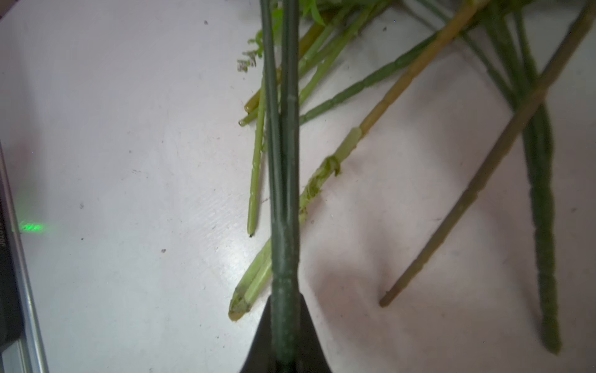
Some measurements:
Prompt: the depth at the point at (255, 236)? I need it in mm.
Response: About 138mm

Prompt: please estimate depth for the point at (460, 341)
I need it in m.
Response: About 0.104m

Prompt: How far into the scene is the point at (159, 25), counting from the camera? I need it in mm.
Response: About 190mm

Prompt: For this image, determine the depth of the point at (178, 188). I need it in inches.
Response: About 6.2in

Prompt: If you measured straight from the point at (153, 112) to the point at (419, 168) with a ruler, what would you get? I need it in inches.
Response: About 8.0in

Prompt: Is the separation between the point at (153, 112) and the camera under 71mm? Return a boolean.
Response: False

